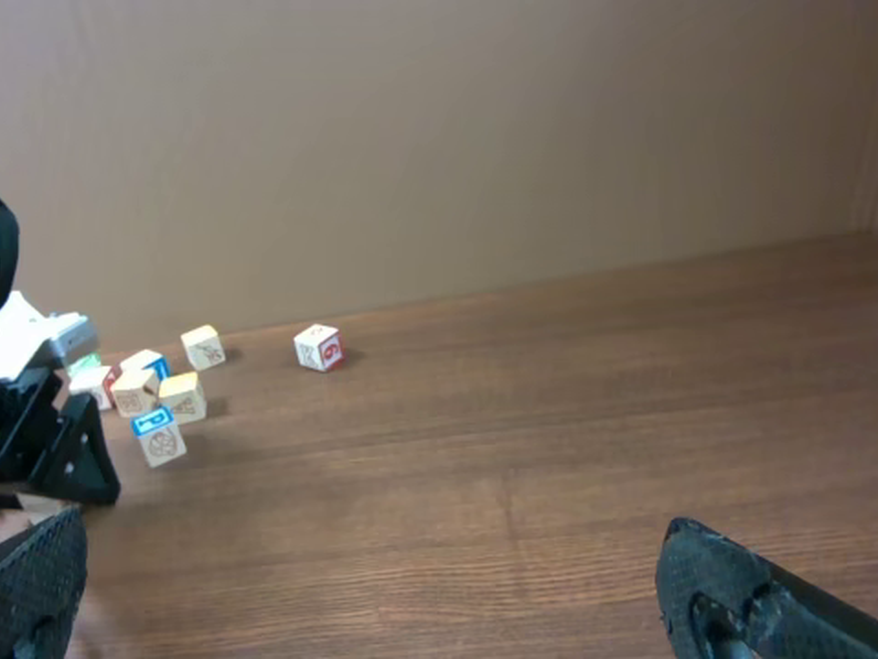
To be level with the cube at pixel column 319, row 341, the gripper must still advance 39.7cm.
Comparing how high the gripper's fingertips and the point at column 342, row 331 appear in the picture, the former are lower.
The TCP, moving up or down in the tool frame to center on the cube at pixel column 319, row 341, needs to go 15.5cm down.
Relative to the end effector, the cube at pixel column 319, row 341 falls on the left.
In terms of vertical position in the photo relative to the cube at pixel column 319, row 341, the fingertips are further down.
